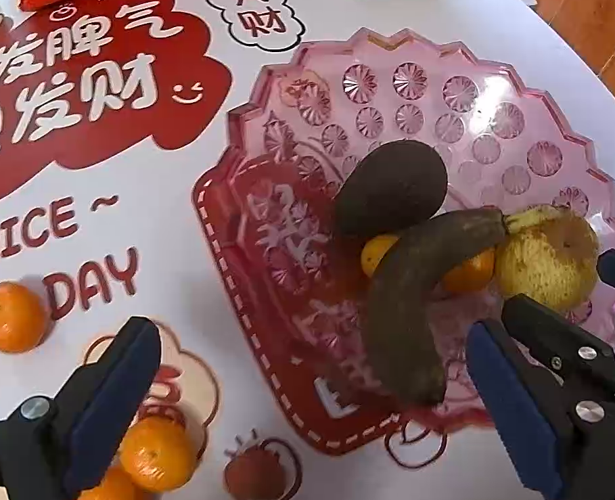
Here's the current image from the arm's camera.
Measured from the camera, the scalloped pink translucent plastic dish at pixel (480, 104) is 294 millimeters away.
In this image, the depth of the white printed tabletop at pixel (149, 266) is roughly 253 millimeters.
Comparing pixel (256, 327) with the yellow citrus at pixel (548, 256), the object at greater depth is pixel (256, 327).
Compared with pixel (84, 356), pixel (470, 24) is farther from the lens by 196 millimeters.
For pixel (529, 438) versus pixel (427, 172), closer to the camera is pixel (529, 438).
